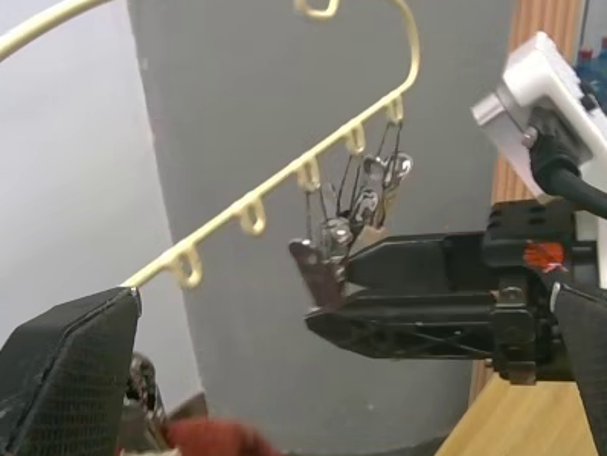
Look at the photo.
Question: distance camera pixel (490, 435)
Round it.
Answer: Looks like 17 in.

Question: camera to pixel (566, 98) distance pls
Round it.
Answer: About 6 in from the camera.

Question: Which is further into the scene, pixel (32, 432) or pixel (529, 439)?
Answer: It would be pixel (529, 439).

